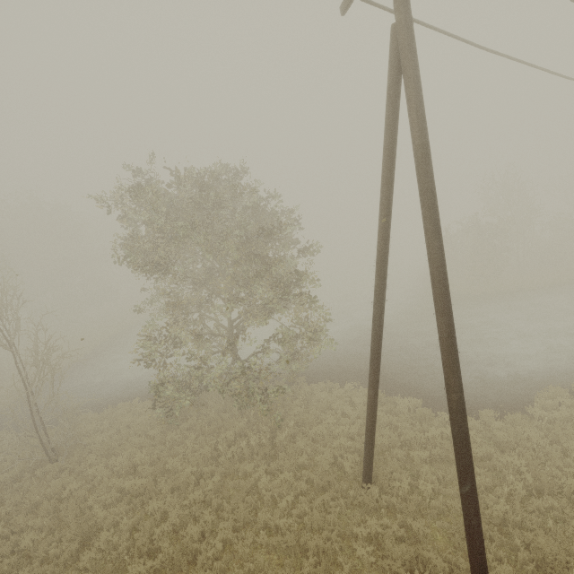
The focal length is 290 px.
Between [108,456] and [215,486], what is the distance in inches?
242

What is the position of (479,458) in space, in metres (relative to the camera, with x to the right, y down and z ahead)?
(6.10, 5.44, 9.09)

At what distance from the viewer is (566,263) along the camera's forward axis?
27984mm

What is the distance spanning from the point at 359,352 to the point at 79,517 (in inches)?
586

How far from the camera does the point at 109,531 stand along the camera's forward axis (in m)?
8.95

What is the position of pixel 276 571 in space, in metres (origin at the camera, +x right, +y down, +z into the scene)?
(-0.26, 7.06, 7.11)

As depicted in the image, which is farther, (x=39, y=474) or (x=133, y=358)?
(x=133, y=358)

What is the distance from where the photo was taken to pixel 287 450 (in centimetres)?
1031

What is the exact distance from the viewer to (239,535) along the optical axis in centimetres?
770

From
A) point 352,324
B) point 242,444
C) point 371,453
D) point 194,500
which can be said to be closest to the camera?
point 371,453

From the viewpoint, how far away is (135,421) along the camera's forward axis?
14344mm

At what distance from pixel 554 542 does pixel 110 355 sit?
29.8m

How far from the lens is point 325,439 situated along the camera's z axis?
11062 mm

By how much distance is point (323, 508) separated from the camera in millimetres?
8320

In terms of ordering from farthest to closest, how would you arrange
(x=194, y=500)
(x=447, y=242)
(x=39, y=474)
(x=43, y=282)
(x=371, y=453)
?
(x=43, y=282), (x=447, y=242), (x=39, y=474), (x=194, y=500), (x=371, y=453)

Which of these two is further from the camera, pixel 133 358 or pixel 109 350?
pixel 109 350

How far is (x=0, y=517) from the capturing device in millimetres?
9711

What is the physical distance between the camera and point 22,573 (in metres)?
7.71

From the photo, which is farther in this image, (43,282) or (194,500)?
(43,282)

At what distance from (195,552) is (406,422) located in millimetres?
7959

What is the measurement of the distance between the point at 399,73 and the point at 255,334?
74.7ft
